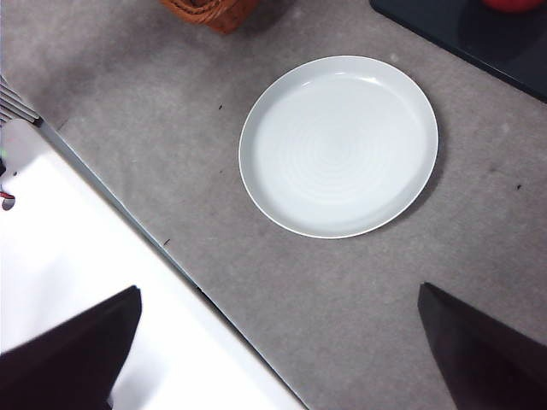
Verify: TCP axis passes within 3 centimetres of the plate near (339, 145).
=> No
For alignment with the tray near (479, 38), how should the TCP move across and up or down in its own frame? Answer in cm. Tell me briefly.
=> Shift 18.6 centimetres right and 8.5 centimetres up.
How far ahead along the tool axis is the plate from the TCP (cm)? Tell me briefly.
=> That'd be 26.5 centimetres.
